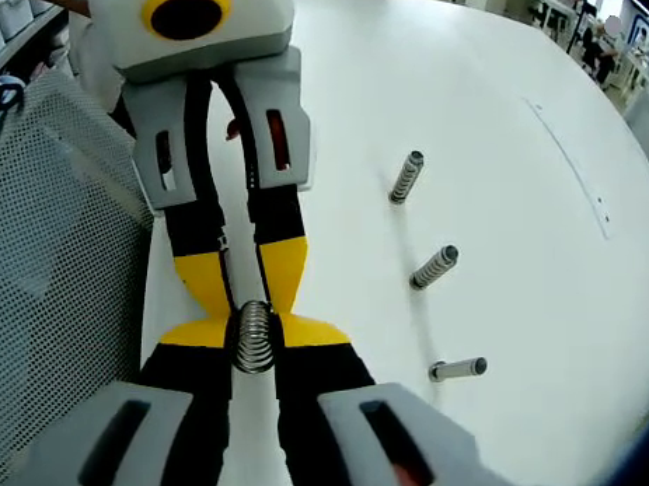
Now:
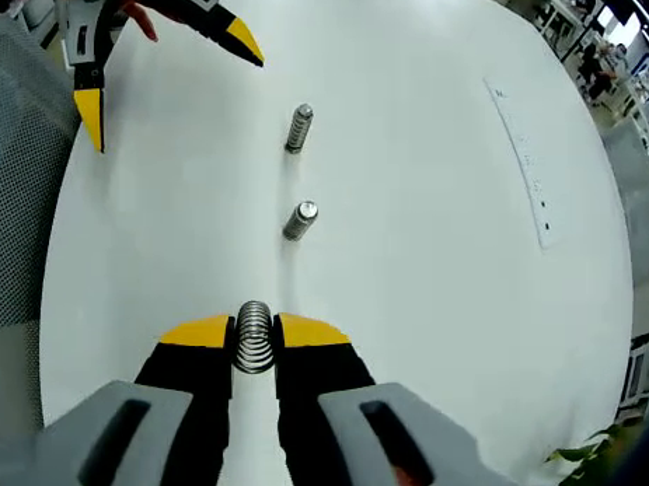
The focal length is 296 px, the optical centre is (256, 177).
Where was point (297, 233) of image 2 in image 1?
[429, 281]
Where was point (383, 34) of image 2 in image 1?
[430, 72]
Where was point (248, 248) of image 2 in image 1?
[380, 306]
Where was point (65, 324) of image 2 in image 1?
hidden
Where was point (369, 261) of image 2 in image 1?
[484, 290]
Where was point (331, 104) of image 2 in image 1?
[414, 149]
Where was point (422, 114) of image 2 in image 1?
[488, 142]
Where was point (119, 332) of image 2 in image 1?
[253, 423]
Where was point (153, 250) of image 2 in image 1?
hidden
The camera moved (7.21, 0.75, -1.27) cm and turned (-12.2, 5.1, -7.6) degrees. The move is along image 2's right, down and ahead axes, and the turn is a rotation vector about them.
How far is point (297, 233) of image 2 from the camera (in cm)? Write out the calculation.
Match in image 1: (429, 281)
Lens distortion: too large to triangulate
Depth by eye ≈ 22.0 cm
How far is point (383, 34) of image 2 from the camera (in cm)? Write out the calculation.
Match in image 1: (430, 72)
Lens distortion: too large to triangulate
Depth by eye ≈ 38.0 cm
